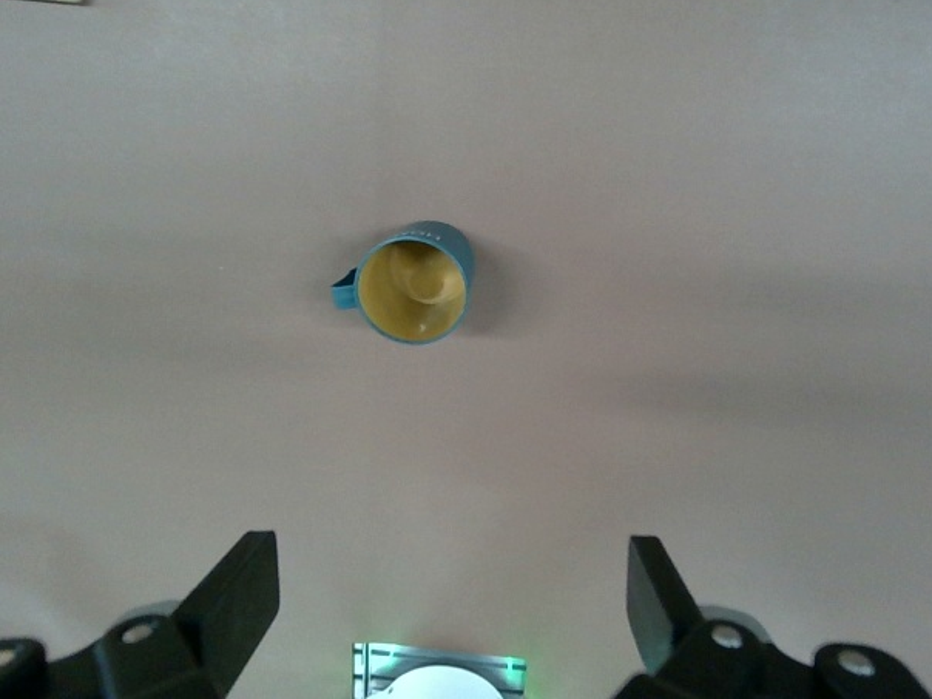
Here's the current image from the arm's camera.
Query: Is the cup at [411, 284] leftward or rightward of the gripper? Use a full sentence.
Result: To reach the cup at [411, 284], the hand has to go left.
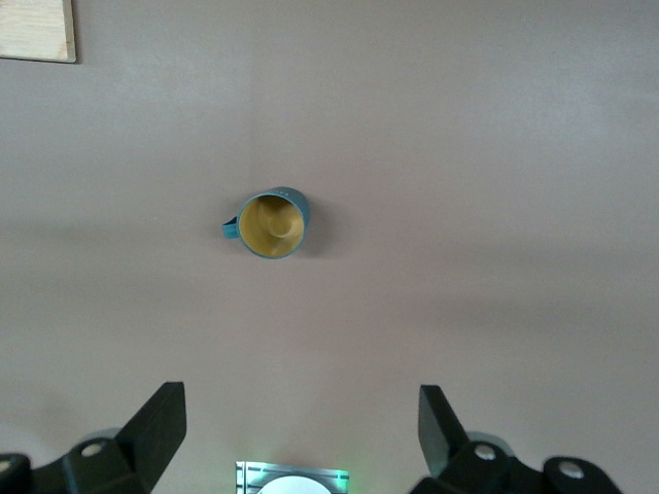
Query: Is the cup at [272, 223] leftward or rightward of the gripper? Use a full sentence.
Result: To reach the cup at [272, 223], the hand has to go left.
